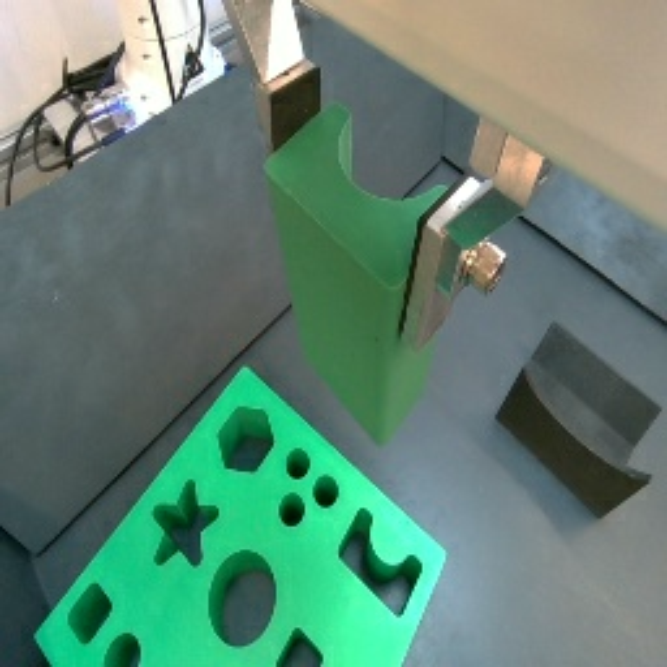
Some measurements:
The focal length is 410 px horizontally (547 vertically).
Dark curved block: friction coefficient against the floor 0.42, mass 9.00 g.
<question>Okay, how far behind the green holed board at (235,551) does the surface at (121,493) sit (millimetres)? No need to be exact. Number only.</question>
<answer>71</answer>
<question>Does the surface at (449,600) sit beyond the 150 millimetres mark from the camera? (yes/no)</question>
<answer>yes</answer>
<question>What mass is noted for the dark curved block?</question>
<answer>The dark curved block's mass is noted as 9.00 g.</answer>
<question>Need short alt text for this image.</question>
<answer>Robot gripper holding a notched green block near a shape-sorting plate.</answer>
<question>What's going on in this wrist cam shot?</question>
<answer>A gripper is holding a green block with a curved notch above a grey surface, with a green plate full of shaped holes and a dark curved block below.</answer>
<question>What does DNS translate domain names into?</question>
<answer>IP addresses</answer>
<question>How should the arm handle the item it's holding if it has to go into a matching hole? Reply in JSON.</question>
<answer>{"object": "green notched block", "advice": ["keep a firm, even grip on opposite sides", "rotate it so the curved notch matches the hole outline", "keep it upright and lower it slowly", "stop and realign if it jams"]}</answer>
